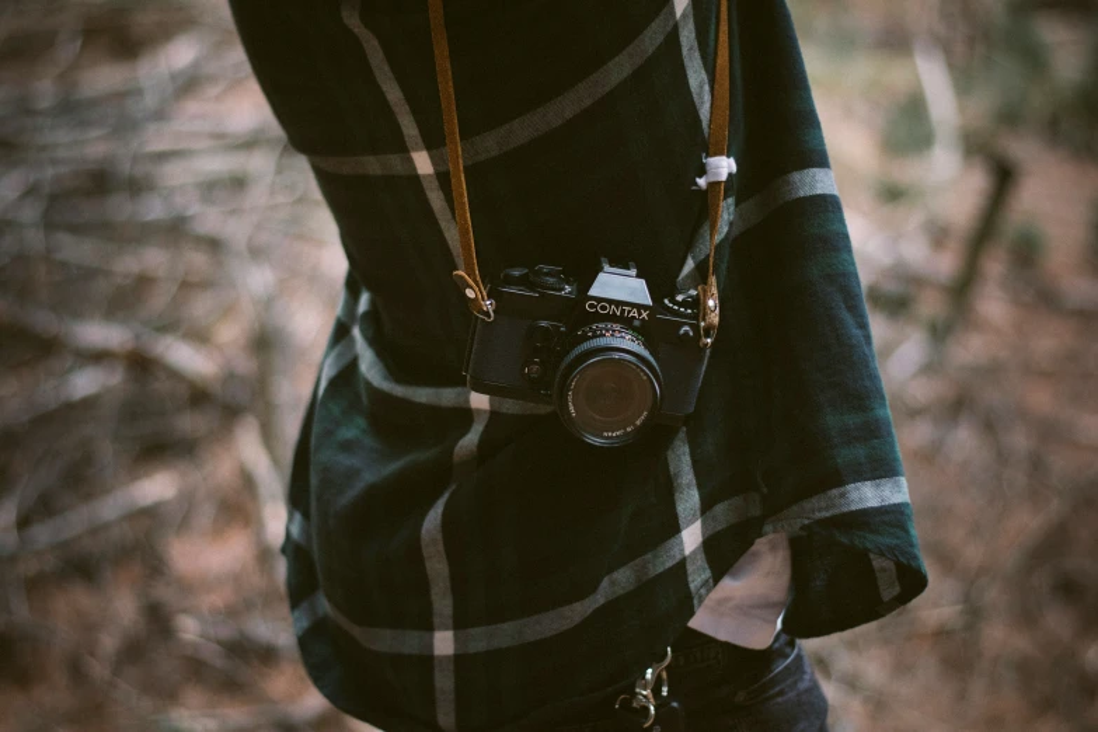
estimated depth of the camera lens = 62.8 cm
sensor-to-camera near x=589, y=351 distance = 63.9 cm
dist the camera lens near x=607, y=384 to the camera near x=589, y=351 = 2.4 cm
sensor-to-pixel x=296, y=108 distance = 66.1 cm
